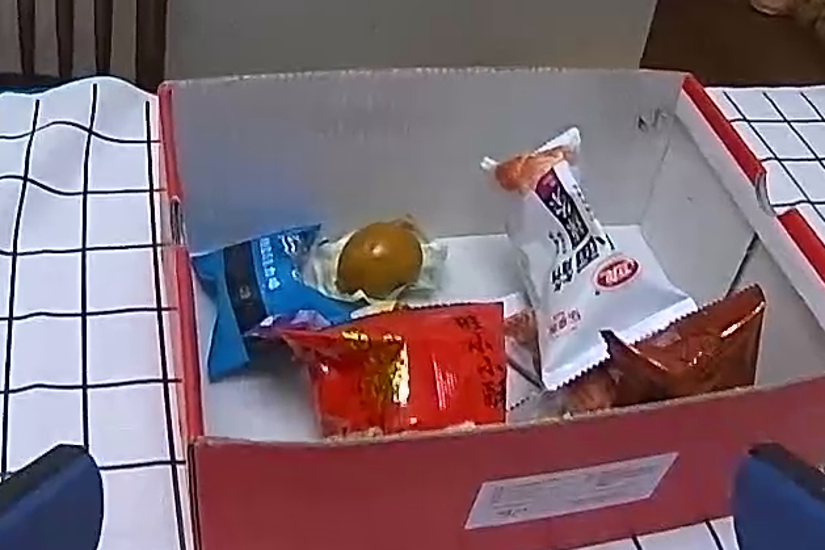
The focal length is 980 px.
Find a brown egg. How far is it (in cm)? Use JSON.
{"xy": [382, 259], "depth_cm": 48.3}
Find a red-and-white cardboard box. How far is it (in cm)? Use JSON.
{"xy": [295, 507], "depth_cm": 31.7}
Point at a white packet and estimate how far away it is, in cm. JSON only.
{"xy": [594, 282], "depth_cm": 41.4}
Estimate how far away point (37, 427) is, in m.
0.404
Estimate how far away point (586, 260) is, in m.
0.422
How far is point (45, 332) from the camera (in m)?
0.447
